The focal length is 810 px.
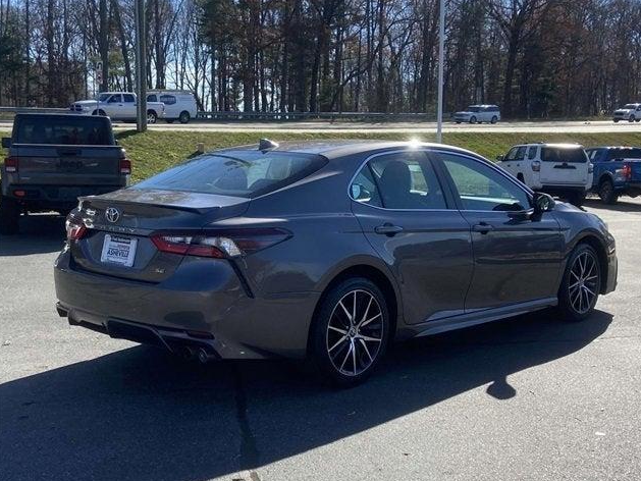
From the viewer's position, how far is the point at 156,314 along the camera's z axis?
15.7ft

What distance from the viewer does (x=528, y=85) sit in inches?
3007

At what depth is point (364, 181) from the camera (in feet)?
18.6

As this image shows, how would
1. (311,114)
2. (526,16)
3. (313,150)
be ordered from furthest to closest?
(526,16) → (311,114) → (313,150)

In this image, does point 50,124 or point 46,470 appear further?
point 50,124

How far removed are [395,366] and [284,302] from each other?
1.47 metres

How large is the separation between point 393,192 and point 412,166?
0.36 metres

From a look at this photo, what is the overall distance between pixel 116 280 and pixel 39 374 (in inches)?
43.6

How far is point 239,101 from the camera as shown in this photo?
243ft

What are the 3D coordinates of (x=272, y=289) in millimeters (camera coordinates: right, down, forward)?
(-288, 297, 4844)

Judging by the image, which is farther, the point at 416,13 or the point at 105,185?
the point at 416,13

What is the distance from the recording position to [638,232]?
49.4ft

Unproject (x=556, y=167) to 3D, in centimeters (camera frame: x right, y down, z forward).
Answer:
(672, -207, 2292)

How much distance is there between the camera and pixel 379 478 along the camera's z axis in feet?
13.2

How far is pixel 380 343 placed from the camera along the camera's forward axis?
5565 millimetres

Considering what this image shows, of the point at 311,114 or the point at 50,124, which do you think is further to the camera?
the point at 311,114

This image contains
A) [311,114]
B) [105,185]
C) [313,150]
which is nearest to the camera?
[313,150]

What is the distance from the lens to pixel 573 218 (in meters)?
7.20

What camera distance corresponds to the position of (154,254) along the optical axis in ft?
15.9

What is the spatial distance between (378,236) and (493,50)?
7706cm

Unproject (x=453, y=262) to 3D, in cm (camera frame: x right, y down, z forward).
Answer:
(99, 16, 596)

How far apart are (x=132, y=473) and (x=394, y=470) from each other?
132cm

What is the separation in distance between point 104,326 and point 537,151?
20206 mm
